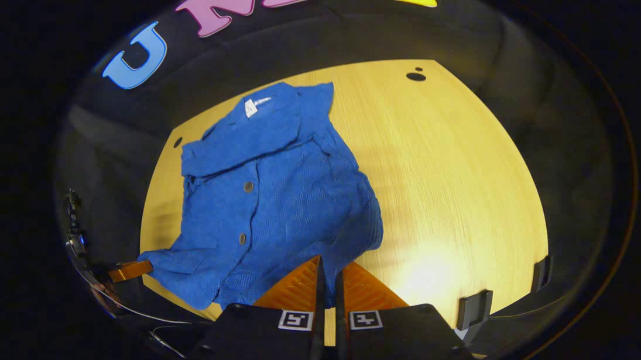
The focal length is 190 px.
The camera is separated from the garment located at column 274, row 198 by 30 centimeters.
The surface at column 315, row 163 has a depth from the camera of 31 centimeters.
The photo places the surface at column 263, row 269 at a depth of 24 centimeters.
